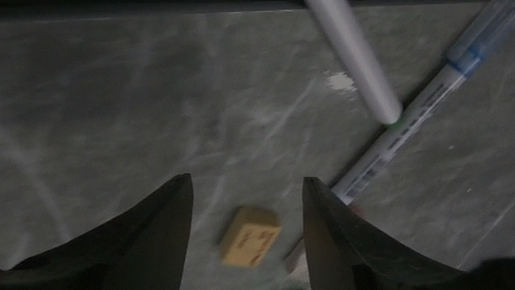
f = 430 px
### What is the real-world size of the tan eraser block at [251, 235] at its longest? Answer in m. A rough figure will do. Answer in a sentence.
The real-world length of the tan eraser block at [251, 235] comes to approximately 0.04 metres.

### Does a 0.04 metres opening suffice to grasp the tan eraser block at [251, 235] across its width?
yes

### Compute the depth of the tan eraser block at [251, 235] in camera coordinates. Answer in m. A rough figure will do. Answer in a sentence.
In camera coordinates, the tan eraser block at [251, 235] has a depth of 0.22 metres.

